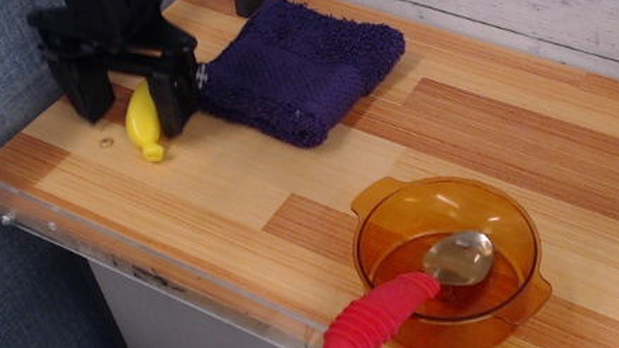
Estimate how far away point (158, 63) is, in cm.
47.0
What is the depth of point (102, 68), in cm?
48.2
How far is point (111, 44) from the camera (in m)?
0.46
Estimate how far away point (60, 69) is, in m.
0.48
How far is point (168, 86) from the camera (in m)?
0.46
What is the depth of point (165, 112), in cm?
47.9
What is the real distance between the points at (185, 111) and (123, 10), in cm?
7.3
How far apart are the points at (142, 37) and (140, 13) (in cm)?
1.7
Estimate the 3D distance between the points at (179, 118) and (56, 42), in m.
0.08
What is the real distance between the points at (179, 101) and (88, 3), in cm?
7.0
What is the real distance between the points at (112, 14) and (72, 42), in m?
0.06
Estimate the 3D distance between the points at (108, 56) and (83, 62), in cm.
1.9
